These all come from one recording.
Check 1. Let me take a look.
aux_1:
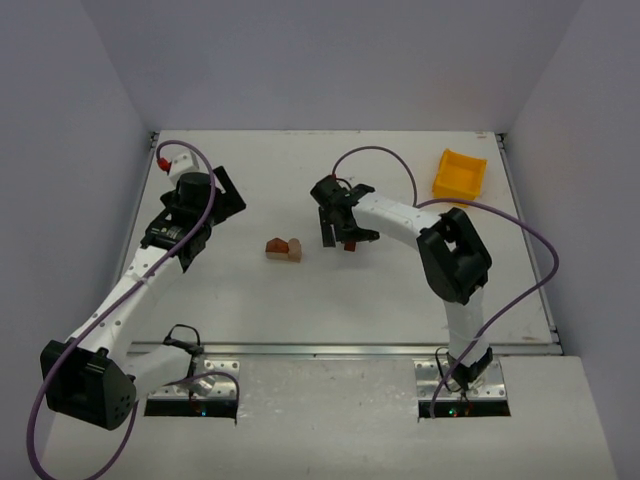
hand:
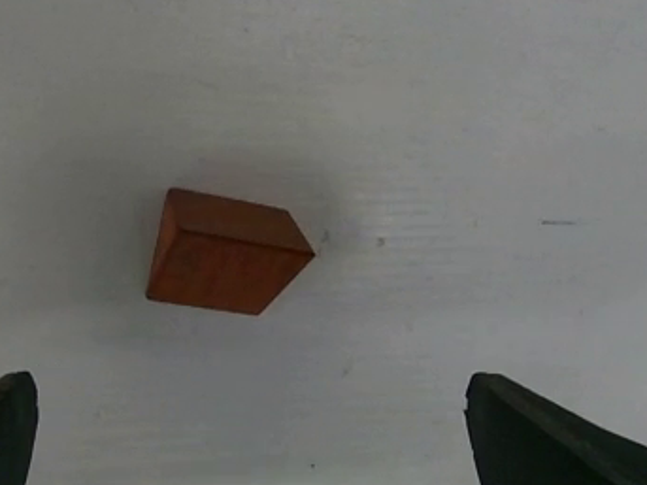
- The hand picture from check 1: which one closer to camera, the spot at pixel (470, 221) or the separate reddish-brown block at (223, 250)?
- The separate reddish-brown block at (223, 250).
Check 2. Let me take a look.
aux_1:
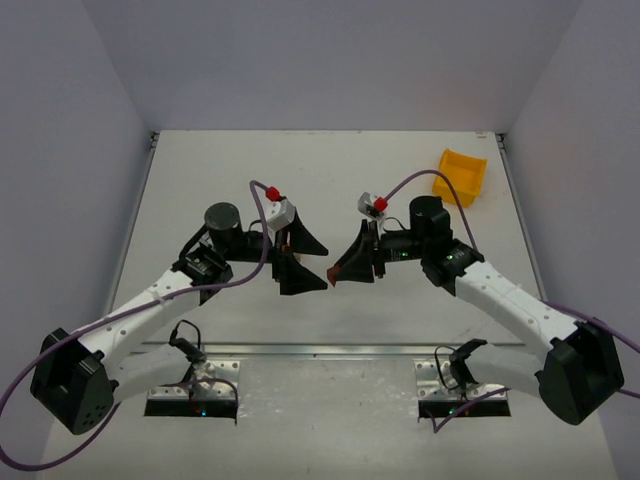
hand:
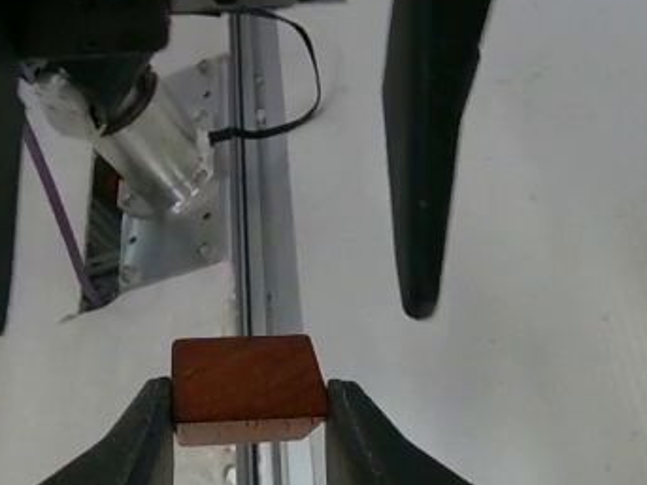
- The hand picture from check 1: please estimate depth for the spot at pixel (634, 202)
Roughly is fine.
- 198 millimetres.
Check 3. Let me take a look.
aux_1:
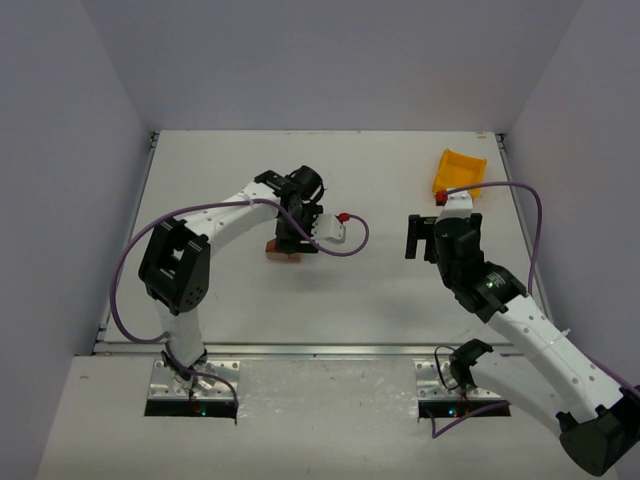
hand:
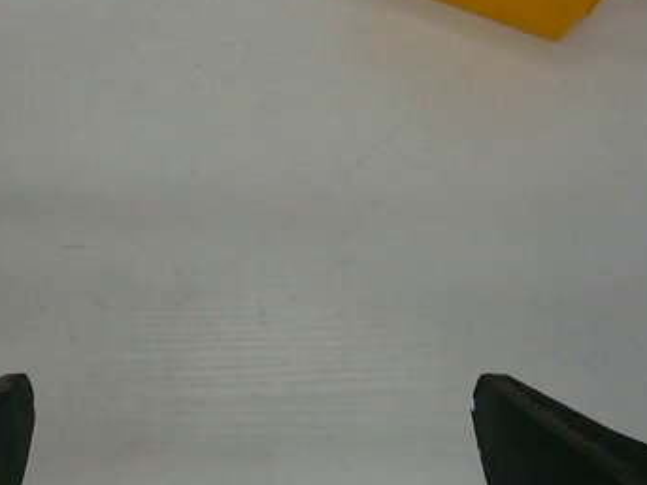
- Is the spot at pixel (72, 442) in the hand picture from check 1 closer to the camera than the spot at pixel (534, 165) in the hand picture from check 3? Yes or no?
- Yes.
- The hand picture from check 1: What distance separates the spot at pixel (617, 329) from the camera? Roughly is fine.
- 213 millimetres.
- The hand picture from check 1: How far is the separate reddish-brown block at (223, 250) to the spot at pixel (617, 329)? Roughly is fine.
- 122 millimetres.
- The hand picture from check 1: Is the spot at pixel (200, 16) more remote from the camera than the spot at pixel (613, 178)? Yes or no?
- No.
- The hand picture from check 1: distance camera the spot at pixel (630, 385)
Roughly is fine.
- 222 millimetres.
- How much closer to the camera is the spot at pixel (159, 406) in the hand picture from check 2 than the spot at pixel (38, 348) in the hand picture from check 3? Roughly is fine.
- 199 millimetres.
